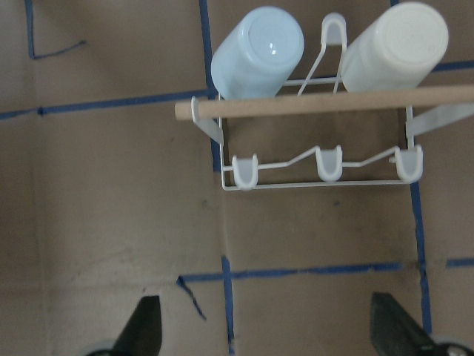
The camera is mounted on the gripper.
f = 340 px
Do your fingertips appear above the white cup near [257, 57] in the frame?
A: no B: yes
A
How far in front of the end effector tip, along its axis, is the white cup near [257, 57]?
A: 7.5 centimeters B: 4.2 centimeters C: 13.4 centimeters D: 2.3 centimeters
C
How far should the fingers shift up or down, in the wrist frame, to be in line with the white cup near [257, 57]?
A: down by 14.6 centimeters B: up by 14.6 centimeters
B
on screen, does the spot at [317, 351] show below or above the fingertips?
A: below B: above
A
